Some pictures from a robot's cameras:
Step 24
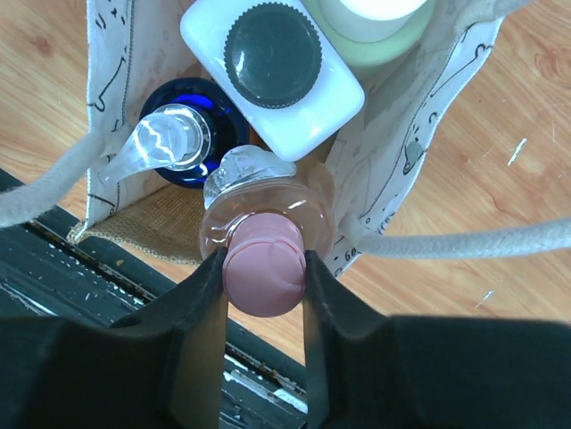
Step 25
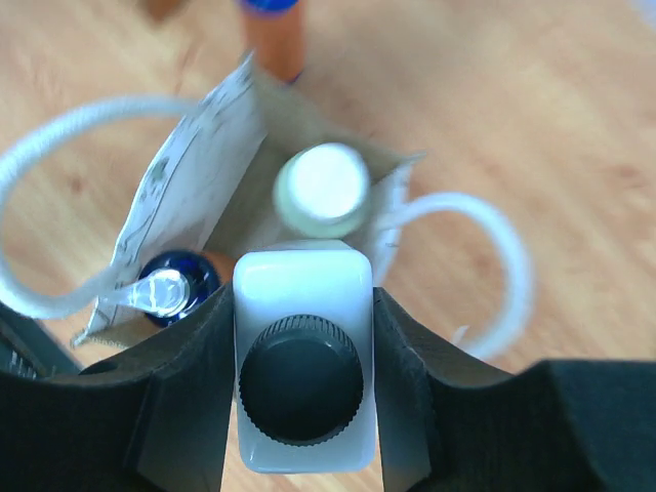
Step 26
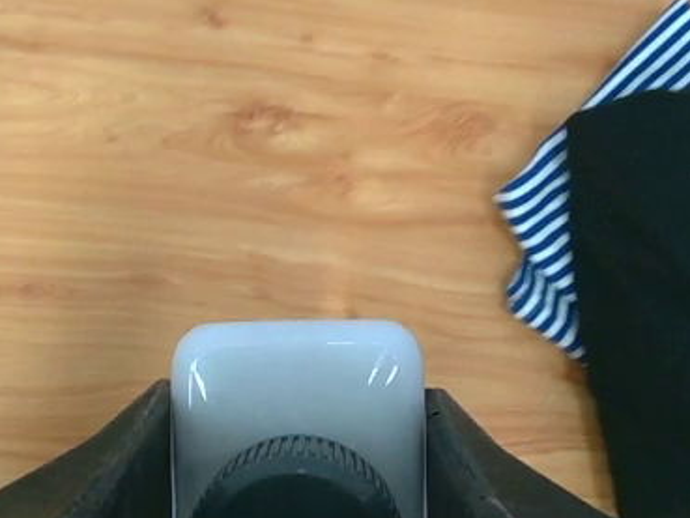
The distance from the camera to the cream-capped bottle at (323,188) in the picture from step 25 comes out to 25 cm.
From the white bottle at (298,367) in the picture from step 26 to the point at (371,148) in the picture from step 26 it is 32 cm.
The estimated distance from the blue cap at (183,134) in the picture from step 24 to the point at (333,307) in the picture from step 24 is 9 cm.
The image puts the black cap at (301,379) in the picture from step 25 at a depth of 11 cm.
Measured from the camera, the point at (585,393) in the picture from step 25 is 3 cm away.
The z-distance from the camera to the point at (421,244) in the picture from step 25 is 41 cm.
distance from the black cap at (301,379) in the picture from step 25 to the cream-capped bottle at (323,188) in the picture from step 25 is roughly 16 cm
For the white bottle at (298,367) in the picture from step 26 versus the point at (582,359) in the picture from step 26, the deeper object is the point at (582,359) in the picture from step 26.
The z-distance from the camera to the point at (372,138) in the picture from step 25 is 42 cm.
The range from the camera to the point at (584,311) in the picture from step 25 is 42 cm.
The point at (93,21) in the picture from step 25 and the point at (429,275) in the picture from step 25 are 43 cm apart.
